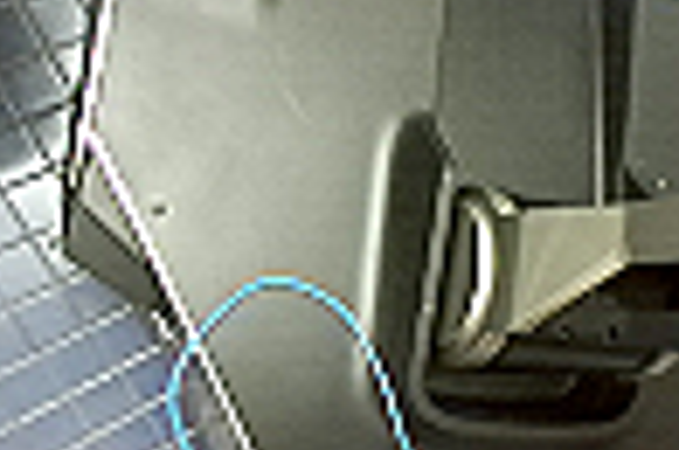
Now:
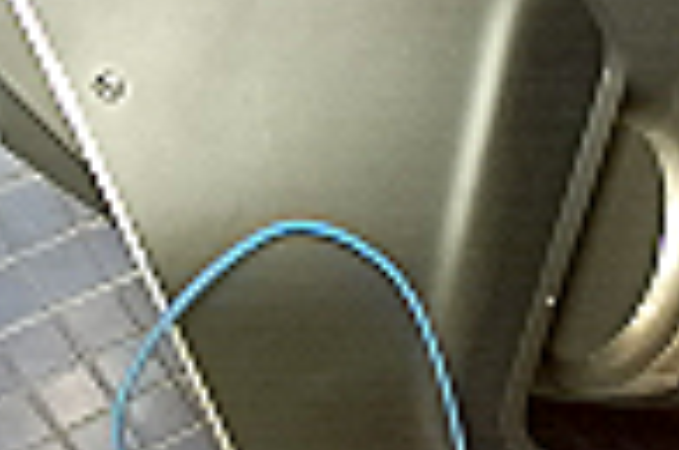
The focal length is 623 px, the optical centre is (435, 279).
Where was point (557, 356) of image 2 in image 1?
[440, 346]
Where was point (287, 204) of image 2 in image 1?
[266, 267]
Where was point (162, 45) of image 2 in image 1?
[188, 183]
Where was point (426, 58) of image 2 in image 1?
[341, 177]
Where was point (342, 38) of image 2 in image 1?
[290, 170]
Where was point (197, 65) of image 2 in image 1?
[208, 193]
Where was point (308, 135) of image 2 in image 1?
[275, 226]
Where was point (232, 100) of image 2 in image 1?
[229, 210]
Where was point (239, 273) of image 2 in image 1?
[240, 310]
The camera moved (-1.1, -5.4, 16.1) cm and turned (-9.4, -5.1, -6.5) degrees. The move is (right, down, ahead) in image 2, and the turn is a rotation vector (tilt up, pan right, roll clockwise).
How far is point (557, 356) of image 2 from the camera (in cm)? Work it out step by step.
Match in image 1: (440, 346)
Lens distortion: small
Without the rotation = (440, 346) rotated by (9.4, 5.1, 6.5) degrees = (494, 247)
Shift in y = 247 - 356 = -109 px
Pixels from centre = 247 - 279 = -32 px
Depth = (focal length · move down - pixels from centre · move ahead) / shift = (623 · (-5.4) - (-32) · 16.1) / (-109) = (-3364.2 - (-515.2)) / (-109) = -2849 / (-109) = 26.1 cm
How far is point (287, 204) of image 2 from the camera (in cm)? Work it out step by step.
Match in image 1: (266, 267)
Lens distortion: small
Without the rotation = (266, 267) rotated by (9.4, 5.1, 6.5) degrees = (330, 149)
Shift in y = 149 - 204 = -55 px
Pixels from centre = 149 - 279 = -130 px
Depth = (focal length · move down - pixels from centre · move ahead) / shift = (623 · (-5.4) - (-130) · 16.1) / (-55) = (-3364.2 - (-2093)) / (-55) = -1271.2 / (-55) = 23.1 cm
